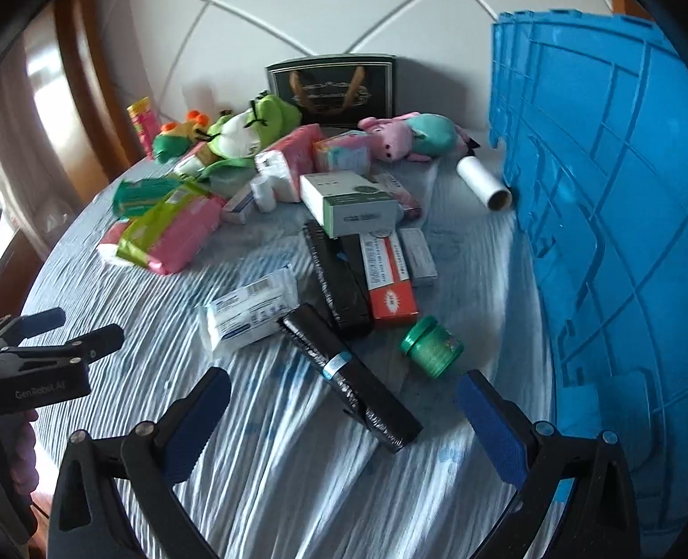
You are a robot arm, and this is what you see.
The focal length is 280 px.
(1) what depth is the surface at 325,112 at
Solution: 52.1 centimetres.
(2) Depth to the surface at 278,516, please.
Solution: 14.9 centimetres.
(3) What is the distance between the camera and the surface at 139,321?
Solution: 27.4 centimetres.
